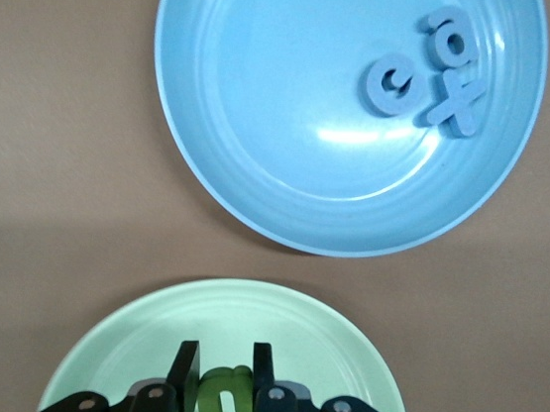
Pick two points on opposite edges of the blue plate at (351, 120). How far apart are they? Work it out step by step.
Actual size ~ 19.1 cm
Edge pixels: (168, 122), (534, 122)
Size in the image = 534 - 168 = 366 px
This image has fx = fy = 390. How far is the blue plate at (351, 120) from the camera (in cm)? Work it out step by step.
Distance = focal length * actual size / size in the image = 390 * 19.1 / 366 = 20.4 cm
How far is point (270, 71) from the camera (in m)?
0.209
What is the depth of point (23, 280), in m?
0.213
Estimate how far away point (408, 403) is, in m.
0.235
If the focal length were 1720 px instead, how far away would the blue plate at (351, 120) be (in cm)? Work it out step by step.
Distance = focal length * actual size / size in the image = 1720 * 19.1 / 366 = 89.8 cm
